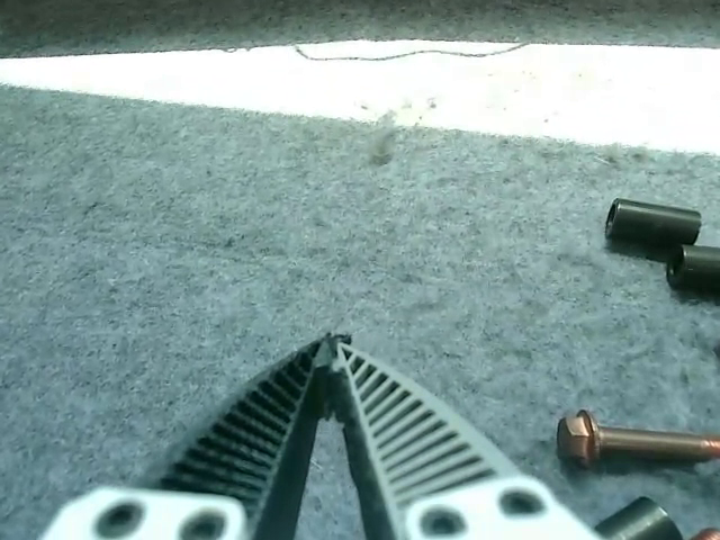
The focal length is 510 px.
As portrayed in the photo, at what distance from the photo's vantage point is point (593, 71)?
302mm

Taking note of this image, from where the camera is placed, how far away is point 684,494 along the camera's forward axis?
178 mm

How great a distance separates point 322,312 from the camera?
23.3 cm

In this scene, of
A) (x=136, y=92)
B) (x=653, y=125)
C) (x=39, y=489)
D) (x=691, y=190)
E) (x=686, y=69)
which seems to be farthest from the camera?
(x=136, y=92)

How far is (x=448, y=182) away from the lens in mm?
266

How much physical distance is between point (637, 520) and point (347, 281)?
0.144 m

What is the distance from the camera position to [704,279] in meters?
0.211

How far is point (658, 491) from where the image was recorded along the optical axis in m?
0.179

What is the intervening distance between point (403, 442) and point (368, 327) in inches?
5.28

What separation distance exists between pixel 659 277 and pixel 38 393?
280 millimetres

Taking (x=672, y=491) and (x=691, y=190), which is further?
(x=691, y=190)

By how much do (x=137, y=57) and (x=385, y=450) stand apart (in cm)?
36.6

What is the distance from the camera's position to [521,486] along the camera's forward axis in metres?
0.076

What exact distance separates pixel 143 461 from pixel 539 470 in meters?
0.154

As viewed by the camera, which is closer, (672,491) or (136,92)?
(672,491)

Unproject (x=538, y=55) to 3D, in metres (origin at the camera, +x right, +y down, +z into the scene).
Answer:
(0.110, -0.132, 0.316)

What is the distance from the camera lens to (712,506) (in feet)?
0.572

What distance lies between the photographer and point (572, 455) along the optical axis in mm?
181

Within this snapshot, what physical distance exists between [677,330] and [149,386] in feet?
0.739

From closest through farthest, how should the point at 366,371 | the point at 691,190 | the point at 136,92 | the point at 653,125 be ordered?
the point at 366,371, the point at 691,190, the point at 653,125, the point at 136,92

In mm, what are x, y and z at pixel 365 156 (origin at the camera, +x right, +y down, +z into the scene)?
(2, -63, 284)

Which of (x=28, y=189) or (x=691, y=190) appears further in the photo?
(x=28, y=189)

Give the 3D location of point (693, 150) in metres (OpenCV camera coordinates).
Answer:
(0.171, -0.061, 0.261)
